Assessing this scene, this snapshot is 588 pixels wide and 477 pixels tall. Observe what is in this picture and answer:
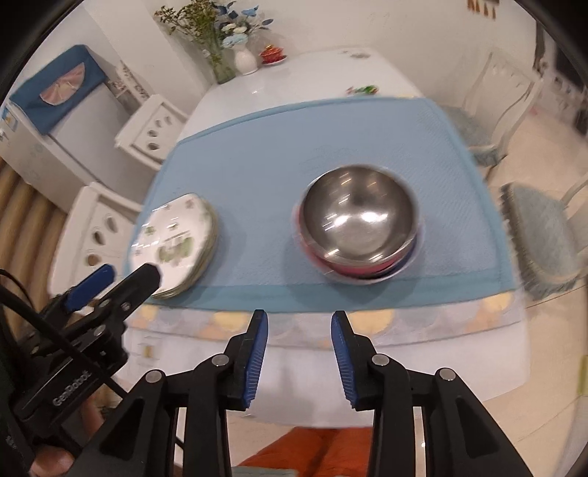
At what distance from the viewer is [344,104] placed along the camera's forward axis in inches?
17.13

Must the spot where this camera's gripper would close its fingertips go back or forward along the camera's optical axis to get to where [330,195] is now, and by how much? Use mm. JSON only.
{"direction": "forward", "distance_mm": 105}

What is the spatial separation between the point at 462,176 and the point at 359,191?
239mm

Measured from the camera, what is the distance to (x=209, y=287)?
1.084 feet

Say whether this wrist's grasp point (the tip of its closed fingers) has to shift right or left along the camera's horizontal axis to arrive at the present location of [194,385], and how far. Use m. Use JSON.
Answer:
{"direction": "left", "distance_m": 0.036}

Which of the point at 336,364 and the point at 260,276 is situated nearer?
the point at 336,364

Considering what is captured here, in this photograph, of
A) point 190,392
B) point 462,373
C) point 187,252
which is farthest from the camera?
point 187,252

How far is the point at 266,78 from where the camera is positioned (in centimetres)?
64.3

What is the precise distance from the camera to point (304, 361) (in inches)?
10.48

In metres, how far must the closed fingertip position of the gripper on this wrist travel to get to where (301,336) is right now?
0.159

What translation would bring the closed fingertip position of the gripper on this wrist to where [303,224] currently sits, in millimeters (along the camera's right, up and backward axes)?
(6, 72, -90)

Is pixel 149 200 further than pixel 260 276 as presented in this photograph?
Yes

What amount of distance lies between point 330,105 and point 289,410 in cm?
60.0

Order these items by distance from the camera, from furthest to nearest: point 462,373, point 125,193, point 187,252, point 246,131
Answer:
point 125,193 > point 246,131 > point 187,252 > point 462,373

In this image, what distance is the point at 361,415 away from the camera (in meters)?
0.221

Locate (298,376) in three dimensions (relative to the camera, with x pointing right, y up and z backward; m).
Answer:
(0.003, -0.148, -0.260)

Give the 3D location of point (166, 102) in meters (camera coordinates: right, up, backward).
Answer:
(-0.529, 0.645, -0.647)

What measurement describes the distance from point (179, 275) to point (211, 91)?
0.903 m

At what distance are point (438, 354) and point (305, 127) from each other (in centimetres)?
47.7

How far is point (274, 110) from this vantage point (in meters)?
0.487

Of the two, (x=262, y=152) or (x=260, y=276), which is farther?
(x=262, y=152)

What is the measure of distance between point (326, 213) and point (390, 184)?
7.6 cm

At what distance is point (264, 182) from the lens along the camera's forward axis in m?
0.388

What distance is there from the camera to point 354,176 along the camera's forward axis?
0.224m

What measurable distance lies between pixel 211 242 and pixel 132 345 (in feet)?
0.935

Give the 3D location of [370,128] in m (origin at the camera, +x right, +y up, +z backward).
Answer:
(0.150, 0.266, -0.383)

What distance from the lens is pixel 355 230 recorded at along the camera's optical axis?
0.232m
